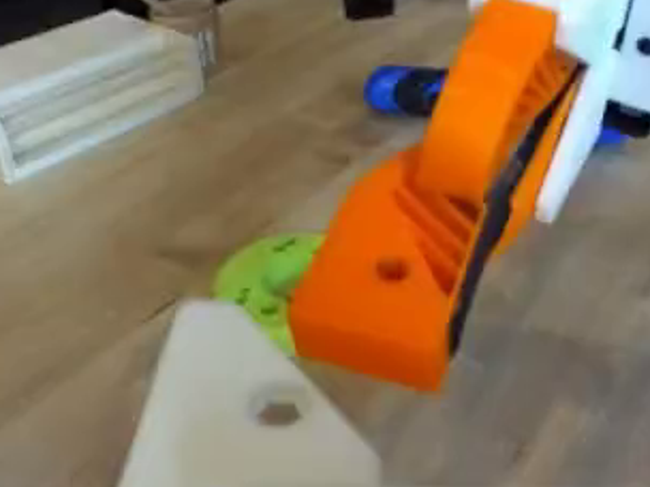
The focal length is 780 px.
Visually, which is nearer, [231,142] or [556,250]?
[556,250]

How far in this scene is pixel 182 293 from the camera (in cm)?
45.9

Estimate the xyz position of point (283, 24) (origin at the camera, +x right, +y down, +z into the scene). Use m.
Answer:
(-0.042, -0.226, 0.801)

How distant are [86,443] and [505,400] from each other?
7.91 inches

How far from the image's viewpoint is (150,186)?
557mm

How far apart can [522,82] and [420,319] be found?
66mm

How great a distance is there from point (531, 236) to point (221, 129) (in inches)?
10.42

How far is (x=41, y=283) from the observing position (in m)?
0.47

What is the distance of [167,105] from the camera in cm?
65.0

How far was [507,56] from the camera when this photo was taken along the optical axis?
18.3cm

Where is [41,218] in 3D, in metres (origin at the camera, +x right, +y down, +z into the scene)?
(-0.187, -0.017, 0.530)

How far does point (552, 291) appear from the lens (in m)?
0.45

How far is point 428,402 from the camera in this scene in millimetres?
384

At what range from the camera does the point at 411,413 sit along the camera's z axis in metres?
0.38

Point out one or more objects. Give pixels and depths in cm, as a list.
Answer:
- bare white holder (270, 447): 10.9 cm
- lime-green disc (264, 283): 43.8 cm
- slatted wooden block (60, 88): 59.2 cm
- blue screwdriver (403, 88): 60.5 cm

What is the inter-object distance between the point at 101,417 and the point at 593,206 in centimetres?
33.4

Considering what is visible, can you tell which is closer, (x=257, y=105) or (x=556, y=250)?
(x=556, y=250)

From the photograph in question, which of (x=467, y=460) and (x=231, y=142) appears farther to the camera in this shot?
(x=231, y=142)
